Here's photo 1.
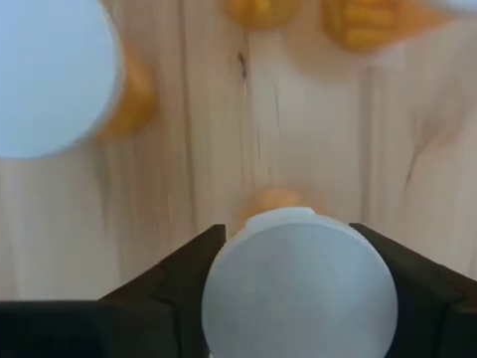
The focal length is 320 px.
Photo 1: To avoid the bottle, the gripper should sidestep left.
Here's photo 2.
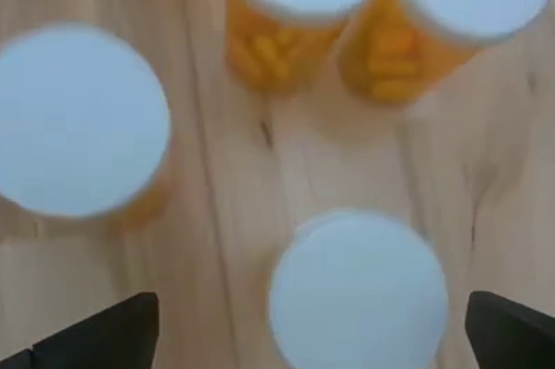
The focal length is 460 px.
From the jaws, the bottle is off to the right as seen in the photo.
